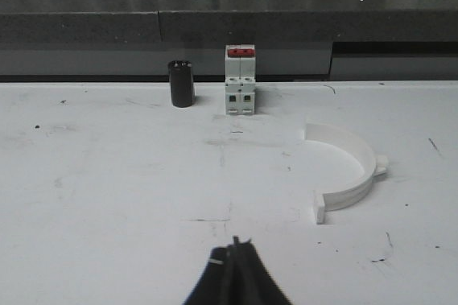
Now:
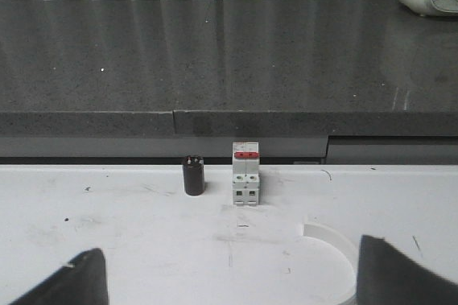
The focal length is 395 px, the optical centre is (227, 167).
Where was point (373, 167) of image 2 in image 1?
[380, 83]
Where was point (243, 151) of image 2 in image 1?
[237, 48]
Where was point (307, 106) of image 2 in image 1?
[309, 7]
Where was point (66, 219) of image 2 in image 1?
[37, 126]
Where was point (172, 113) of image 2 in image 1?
[157, 13]
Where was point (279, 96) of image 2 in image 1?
[278, 1]
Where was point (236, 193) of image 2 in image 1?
[229, 99]
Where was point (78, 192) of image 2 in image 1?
[52, 104]
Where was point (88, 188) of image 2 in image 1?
[63, 101]
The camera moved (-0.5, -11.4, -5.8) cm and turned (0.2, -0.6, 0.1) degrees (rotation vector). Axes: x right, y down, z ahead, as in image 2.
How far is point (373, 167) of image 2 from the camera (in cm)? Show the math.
Same point in image 1: (380, 83)
Lens distortion: small
With the camera's turn undone = (380, 83) rotated by (-0.2, 0.6, -0.1) degrees = (385, 84)
Parallax in y = 84 - 167 = -83 px
Pixels from centre = 84 - 167 = -83 px
Depth = (focal length · move down - pixels from centre · move ahead) / parallax = (395 · (-11.4) - (-83) · (-5.8)) / (-83) = (-4503 - 481.4) / (-83) = -4984.4 / (-83) = 60.1 cm
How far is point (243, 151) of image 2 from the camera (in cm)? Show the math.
Same point in image 1: (237, 48)
Lens distortion: small
With the camera's turn undone = (237, 48) rotated by (-0.2, 0.6, -0.1) degrees = (241, 49)
Parallax in y = 49 - 151 = -102 px
Pixels from centre = 49 - 167 = -118 px
Depth = (focal length · move down - pixels from centre · move ahead) / parallax = (395 · (-11.4) - (-118) · (-5.8)) / (-102) = (-4503 - 684.4) / (-102) = -5187.4 / (-102) = 50.9 cm
